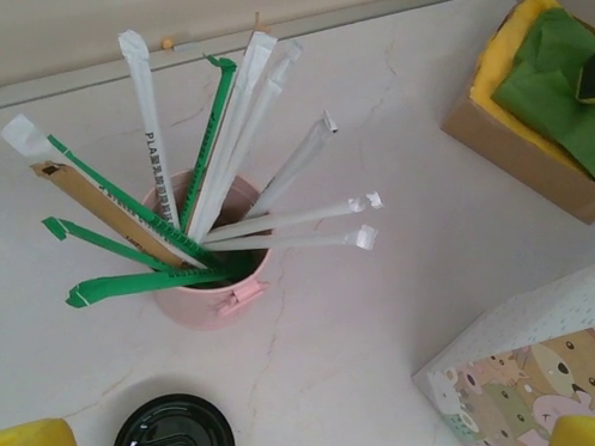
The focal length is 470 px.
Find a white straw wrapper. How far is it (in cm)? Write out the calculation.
Location: (156, 148)
Opposite edges: (129, 29), (177, 227)
Size in the image = sqrt((177 - 129)**2 + (227 - 29)**2) = 204 px
Real size ~ 12.9 cm
Depth = focal length * real size / size in the image = 470 * 12.9 / 204 = 29.7 cm
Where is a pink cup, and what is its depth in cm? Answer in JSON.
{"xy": [207, 303], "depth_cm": 32.7}
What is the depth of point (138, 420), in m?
0.347
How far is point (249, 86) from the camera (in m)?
0.285
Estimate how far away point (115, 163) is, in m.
0.442
